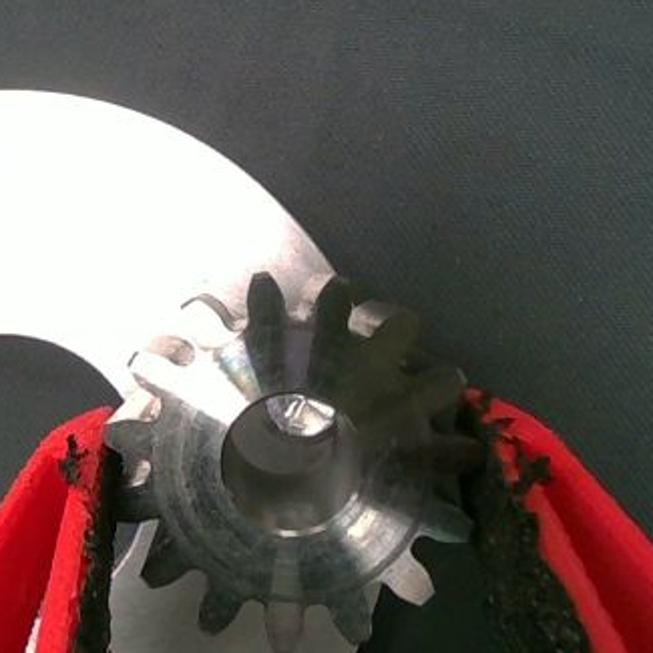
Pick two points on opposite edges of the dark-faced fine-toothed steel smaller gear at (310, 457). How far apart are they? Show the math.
Actual size ≈ 3.8 cm
Edge pixels: (124, 496), (453, 428)
Size in the image = √((453 − 124)² + (496 − 428)²) = 336 px
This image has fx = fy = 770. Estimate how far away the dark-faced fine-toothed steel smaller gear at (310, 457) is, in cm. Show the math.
Depth = focal length × actual size / size in the image = 770 × 3.8 / 336 = 8.7 cm
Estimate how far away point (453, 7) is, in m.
0.150
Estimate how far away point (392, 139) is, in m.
0.147
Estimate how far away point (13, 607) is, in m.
0.074
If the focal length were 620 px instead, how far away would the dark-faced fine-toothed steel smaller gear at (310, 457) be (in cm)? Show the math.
Depth = focal length × actual size / size in the image = 620 × 3.8 / 336 = 7.0 cm
